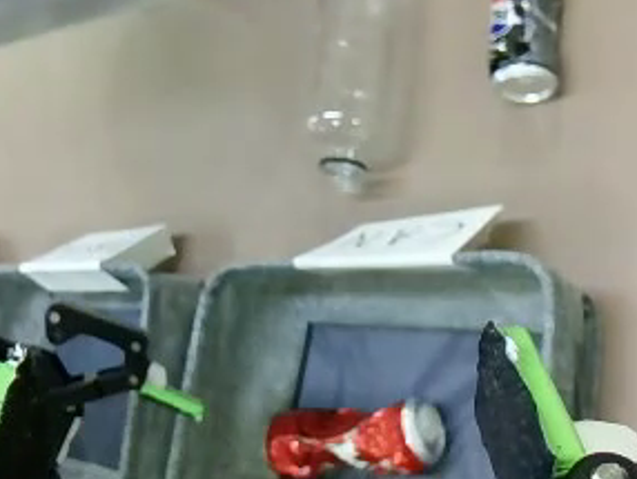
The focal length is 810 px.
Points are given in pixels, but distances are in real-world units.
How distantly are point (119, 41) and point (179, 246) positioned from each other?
0.322 m

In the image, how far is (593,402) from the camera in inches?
20.88

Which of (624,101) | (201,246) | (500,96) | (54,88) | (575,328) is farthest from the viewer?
(54,88)

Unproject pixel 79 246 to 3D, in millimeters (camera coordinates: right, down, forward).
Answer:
(-245, 9, 810)

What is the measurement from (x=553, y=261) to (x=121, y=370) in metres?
0.321

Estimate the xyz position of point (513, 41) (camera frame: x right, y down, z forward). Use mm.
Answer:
(151, -149, 600)

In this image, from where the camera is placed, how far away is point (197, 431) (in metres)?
0.615

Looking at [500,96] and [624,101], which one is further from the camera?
[500,96]

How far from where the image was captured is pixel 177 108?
866mm

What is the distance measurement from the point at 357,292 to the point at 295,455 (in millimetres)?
135

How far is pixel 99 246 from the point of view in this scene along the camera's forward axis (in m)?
0.781

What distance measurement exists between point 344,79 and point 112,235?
290 millimetres

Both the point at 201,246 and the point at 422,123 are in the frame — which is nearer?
the point at 422,123

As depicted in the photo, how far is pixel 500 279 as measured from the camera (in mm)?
546

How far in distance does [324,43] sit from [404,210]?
174mm

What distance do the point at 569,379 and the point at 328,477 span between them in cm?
23.2

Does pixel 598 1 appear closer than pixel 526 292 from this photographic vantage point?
No

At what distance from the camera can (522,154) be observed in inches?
24.46

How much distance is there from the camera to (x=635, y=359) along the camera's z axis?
1.731 ft

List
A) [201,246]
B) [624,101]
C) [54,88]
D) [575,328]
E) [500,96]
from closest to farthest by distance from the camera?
[575,328]
[624,101]
[500,96]
[201,246]
[54,88]

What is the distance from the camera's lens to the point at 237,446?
0.647 m

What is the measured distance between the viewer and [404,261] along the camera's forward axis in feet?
1.755

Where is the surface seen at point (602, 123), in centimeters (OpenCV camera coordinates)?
(21.6, -8.4, 58.8)
